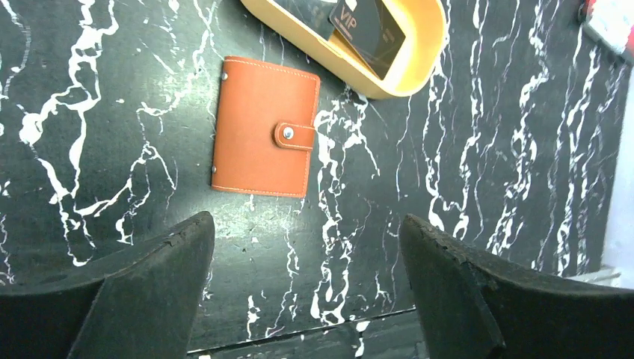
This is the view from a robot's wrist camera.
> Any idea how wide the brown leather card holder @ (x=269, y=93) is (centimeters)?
Somewhere near 7.9 centimeters.
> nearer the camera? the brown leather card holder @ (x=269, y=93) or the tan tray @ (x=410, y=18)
The brown leather card holder sits closer.
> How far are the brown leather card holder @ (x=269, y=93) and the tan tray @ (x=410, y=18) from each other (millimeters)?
That's roughly 166 millimeters.
